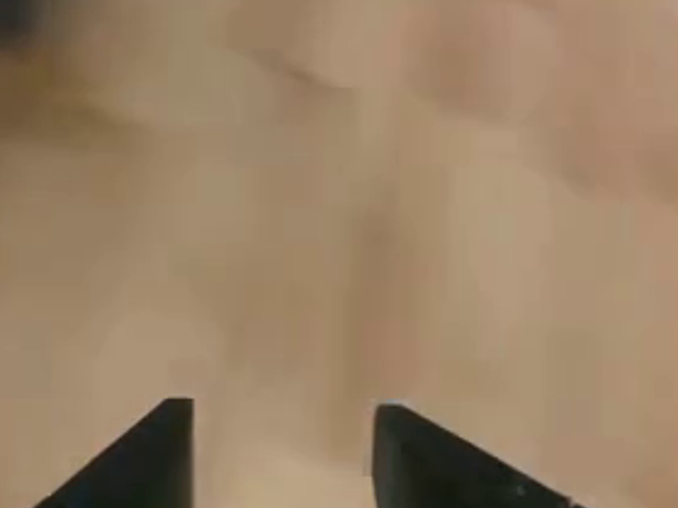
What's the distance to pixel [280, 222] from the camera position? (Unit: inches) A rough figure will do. Pixel [280, 222] is at a depth of 12 inches.
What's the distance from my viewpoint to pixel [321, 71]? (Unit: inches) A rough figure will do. Relative to the camera, pixel [321, 71] sits at a depth of 13 inches.
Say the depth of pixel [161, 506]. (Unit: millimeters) In camera coordinates, pixel [161, 506] has a depth of 74 millimeters.
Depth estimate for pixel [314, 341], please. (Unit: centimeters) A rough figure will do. Pixel [314, 341] has a depth from the camera of 29 centimeters.
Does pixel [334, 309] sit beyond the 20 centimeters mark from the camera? Yes.
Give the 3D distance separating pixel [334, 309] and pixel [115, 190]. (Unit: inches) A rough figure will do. A string stretched from pixel [334, 309] to pixel [115, 190] would measure 4 inches.
